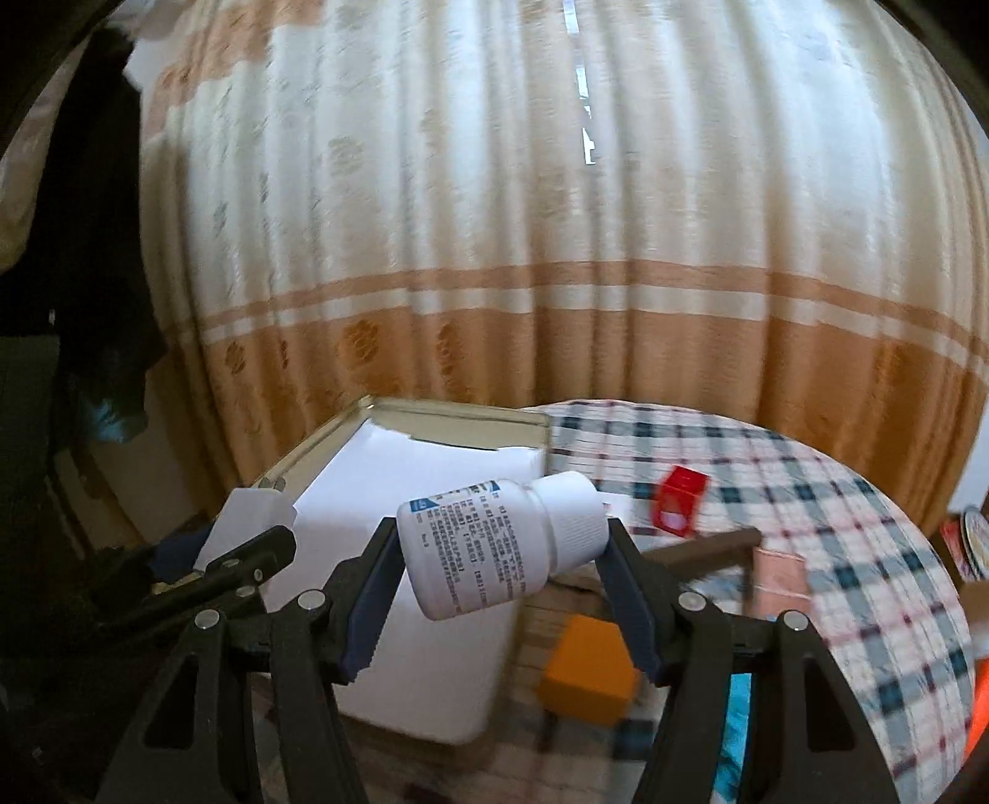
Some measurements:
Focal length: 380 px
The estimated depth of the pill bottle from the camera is 9 centimeters.
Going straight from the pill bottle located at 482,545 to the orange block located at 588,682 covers 10 centimeters.
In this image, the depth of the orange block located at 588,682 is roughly 13 centimeters.
